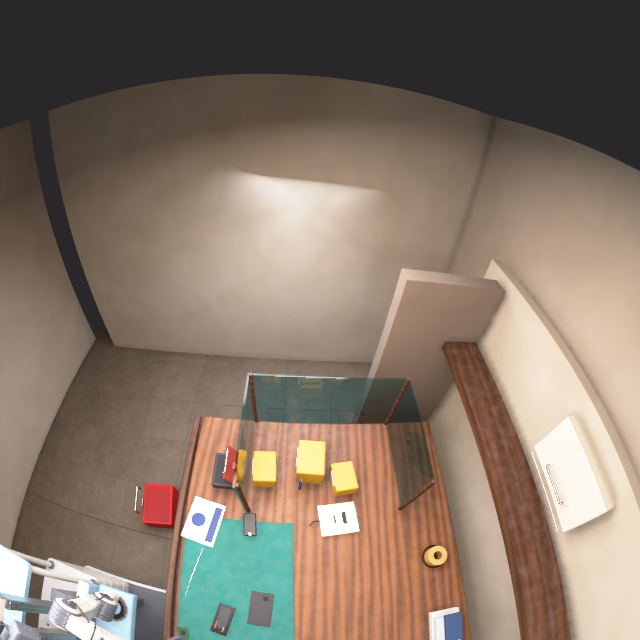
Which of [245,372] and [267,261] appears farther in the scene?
[245,372]

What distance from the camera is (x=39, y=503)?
140.5 centimetres

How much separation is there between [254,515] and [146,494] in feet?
3.42

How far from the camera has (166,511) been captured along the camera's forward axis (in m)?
1.58

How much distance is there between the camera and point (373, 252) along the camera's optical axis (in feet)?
7.24

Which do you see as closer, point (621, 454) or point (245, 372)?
point (621, 454)

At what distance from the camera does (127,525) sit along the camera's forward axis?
1546 millimetres

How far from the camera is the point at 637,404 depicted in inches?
25.49

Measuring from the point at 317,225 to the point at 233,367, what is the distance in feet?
5.10

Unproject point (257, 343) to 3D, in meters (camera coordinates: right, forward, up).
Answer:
(-0.579, 2.799, -0.218)

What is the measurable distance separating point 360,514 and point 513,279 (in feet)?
4.46

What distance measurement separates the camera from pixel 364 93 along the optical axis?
146.0 centimetres

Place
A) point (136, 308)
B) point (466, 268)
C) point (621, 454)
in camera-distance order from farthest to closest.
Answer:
point (136, 308) > point (466, 268) > point (621, 454)

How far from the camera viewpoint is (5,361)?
1.45 m

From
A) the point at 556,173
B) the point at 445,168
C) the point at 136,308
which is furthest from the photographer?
the point at 136,308

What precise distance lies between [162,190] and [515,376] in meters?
2.38

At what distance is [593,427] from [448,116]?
1.85 metres

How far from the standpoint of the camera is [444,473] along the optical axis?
1.72 metres

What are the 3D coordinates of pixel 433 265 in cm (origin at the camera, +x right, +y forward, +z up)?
(89.8, 228.8, 43.1)

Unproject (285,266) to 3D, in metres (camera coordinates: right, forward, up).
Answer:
(-0.259, 2.267, 0.401)

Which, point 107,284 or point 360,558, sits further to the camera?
point 107,284

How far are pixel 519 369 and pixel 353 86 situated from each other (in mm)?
1763

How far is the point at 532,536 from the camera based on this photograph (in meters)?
0.74
